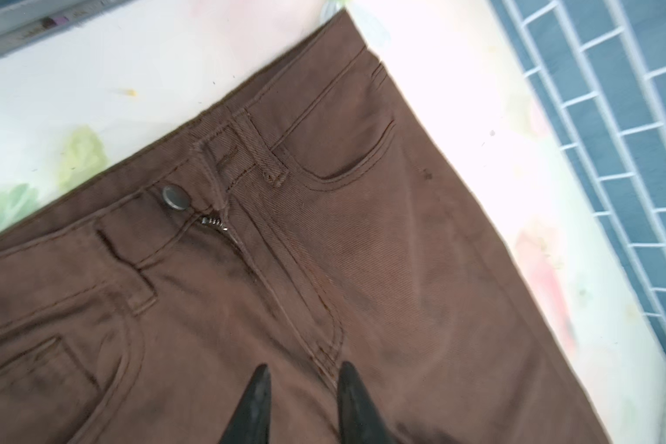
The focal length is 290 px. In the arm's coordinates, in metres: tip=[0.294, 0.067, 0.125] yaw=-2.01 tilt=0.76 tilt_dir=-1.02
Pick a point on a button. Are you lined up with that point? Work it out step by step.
Button: pixel (174, 197)
Spot straight below the gripper: (220, 310)
Gap right in the image ≈ -0.032 m
Gap up in the image ≈ 0.068 m
Image right, in the arm's axes = (cos(yaw), sin(yaw)) = (cos(-2.01), sin(-2.01)) = (-0.425, -0.905)
Image up, in the arm's axes = (-sin(yaw), cos(yaw)) = (0.905, -0.425)
Move = gap right × image right + gap up × image up = -0.032 × (-0.425, -0.905) + 0.068 × (0.905, -0.425) = (0.075, 0.000) m
Target = tip + move = (0.294, 0.067) + (0.075, 0.000) = (0.369, 0.067) m
Distance to move = √(0.075² + 0.000²) = 0.075 m
Lined up (within 0.02 m)? 0.075 ≥ 0.02, so no
